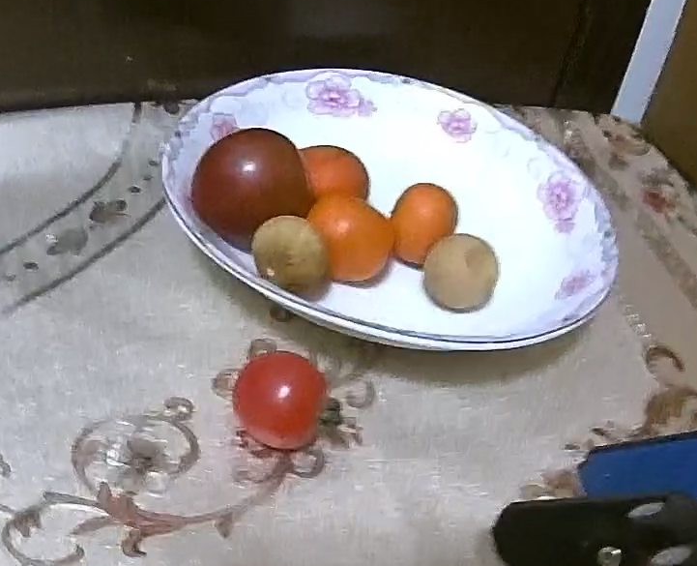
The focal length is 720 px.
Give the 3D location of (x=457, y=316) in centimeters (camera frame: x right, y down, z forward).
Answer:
(4.0, 1.1, 26.3)

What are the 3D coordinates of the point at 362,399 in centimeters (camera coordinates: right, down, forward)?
(0.5, 3.8, 23.5)

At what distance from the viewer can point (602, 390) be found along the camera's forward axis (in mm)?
262

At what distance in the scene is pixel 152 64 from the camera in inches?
13.00

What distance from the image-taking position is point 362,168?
28.0 cm

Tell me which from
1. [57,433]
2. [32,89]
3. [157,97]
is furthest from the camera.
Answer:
[157,97]

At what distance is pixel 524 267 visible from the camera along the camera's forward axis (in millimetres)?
292

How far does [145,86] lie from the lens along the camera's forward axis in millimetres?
335

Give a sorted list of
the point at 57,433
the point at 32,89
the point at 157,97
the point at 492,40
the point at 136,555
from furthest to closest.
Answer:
the point at 492,40, the point at 157,97, the point at 32,89, the point at 57,433, the point at 136,555

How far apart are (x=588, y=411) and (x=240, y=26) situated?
232mm

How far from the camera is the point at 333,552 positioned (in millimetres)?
191

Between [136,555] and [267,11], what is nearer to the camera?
[136,555]

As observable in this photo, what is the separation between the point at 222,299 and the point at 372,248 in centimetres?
5.7

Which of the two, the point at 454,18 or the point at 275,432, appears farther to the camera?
the point at 454,18

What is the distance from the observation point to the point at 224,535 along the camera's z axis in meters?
0.187

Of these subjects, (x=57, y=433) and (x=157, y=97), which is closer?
(x=57, y=433)

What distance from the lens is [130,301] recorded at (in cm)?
24.8

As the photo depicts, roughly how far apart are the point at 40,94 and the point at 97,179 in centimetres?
6.6

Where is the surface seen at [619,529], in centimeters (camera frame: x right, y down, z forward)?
(5.6, 4.6, 13.2)

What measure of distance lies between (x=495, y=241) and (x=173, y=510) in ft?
0.592

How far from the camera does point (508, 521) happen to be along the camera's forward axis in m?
0.162

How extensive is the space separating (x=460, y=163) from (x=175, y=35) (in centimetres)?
14.6

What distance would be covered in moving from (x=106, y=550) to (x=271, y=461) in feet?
0.185
